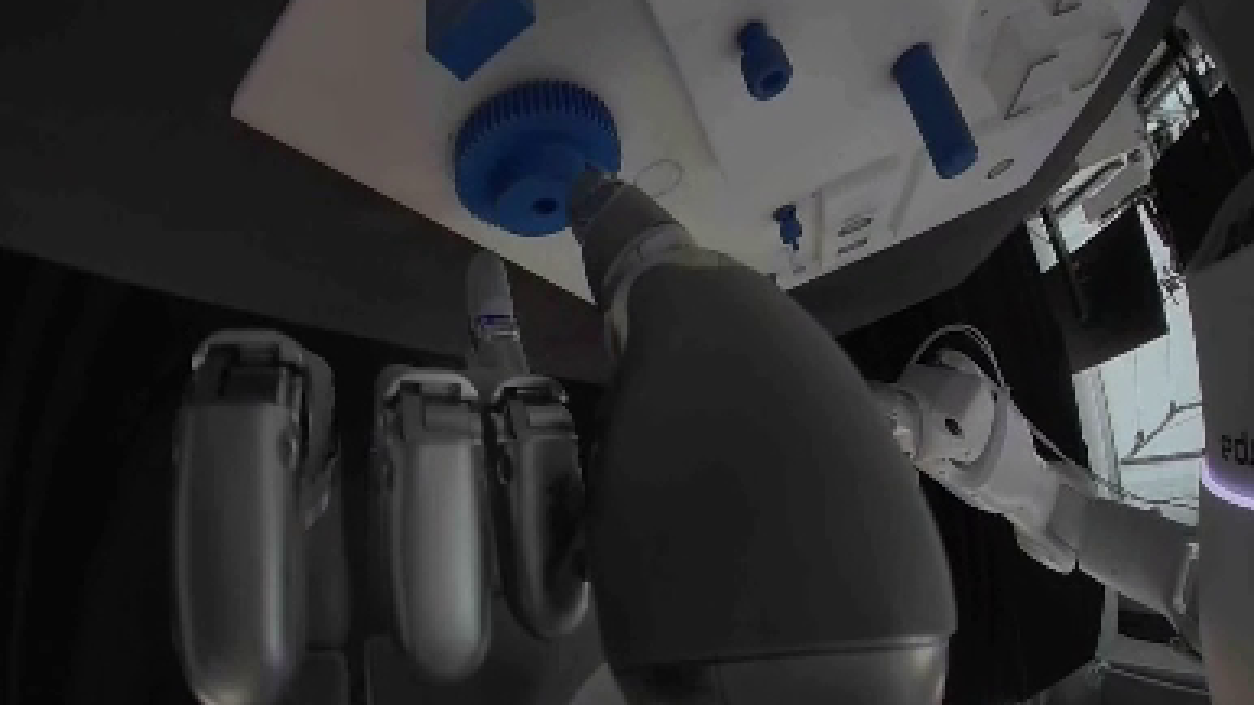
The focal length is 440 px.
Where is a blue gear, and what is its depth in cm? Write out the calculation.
Location: (518, 157)
Endpoints: (477, 217), (589, 91)
Span in pixels = √((589 − 477)² + (217 − 91)²) = 169 px
Real span ≈ 5.3 cm
Distance = focal length × real span / span in pixels = 440 × 5.3 / 169 = 13.8 cm
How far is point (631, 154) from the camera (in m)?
0.170
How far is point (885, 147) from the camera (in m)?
0.195
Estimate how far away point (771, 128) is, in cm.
14.8
